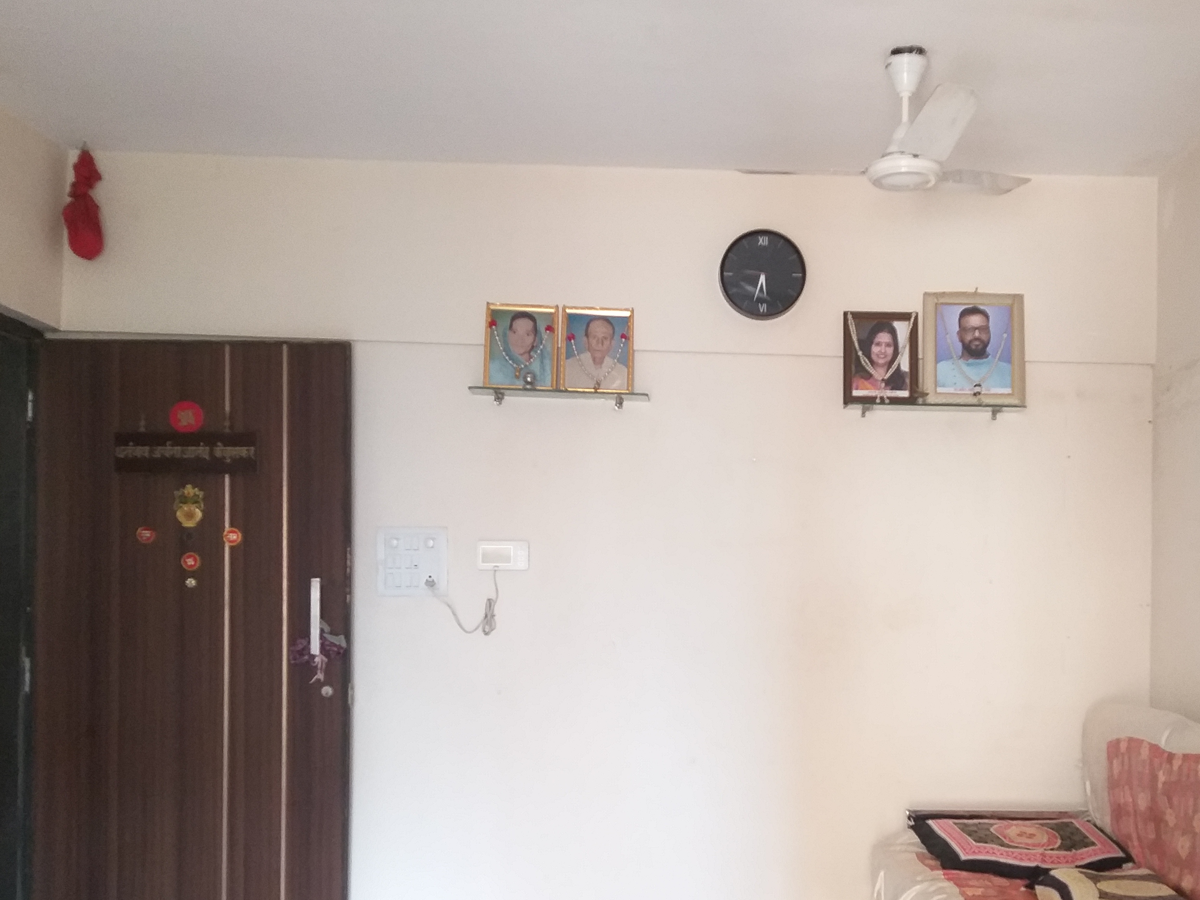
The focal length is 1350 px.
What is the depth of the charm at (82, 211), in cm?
409.3
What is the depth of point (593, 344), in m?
4.239
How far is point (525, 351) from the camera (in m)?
4.170
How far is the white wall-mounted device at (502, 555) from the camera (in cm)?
422.1
